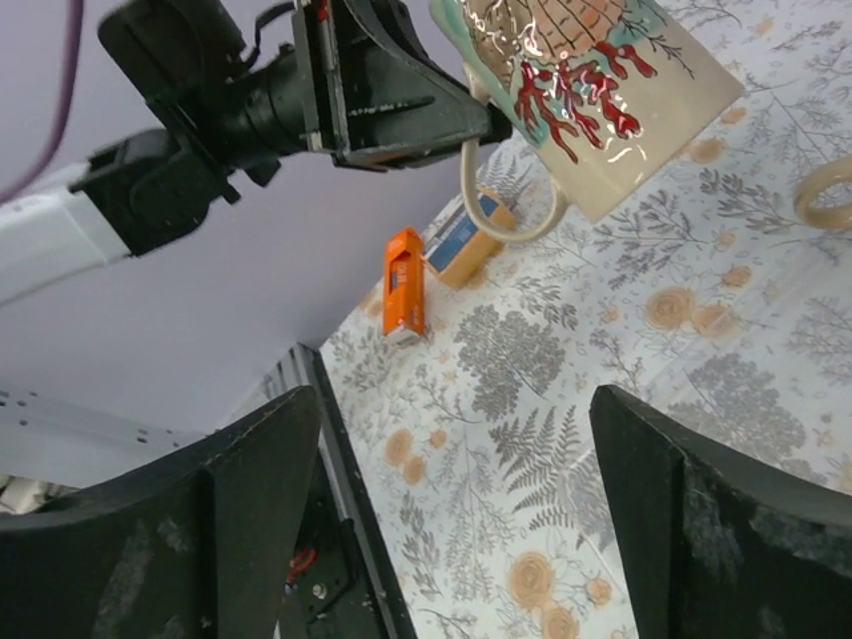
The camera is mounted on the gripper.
Which border of the frame, right or left, lies nearest the handle @ x=846, y=216?
right

If you counted objects on each side of the photo's vertical midline, which side's count, left or right, would include the handle @ x=846, y=216?
right

